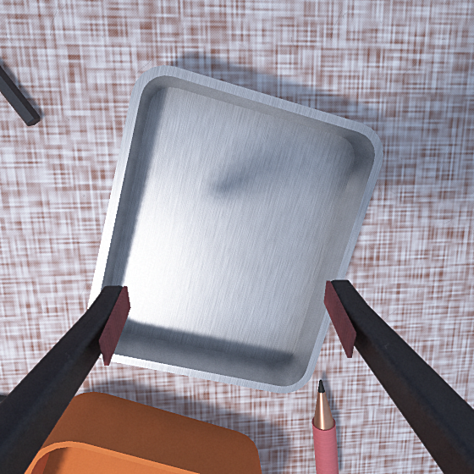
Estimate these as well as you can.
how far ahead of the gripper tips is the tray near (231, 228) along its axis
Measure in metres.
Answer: 0.097 metres.
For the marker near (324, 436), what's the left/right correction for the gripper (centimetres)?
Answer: Maybe 7.0 centimetres right.
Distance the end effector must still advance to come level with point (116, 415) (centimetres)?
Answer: Something like 4.8 centimetres.
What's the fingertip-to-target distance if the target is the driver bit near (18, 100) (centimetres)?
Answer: About 17.3 centimetres from the driver bit near (18, 100).
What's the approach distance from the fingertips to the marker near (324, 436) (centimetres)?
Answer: 4.8 centimetres in the pointing direction.
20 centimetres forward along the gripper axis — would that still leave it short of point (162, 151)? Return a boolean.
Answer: false
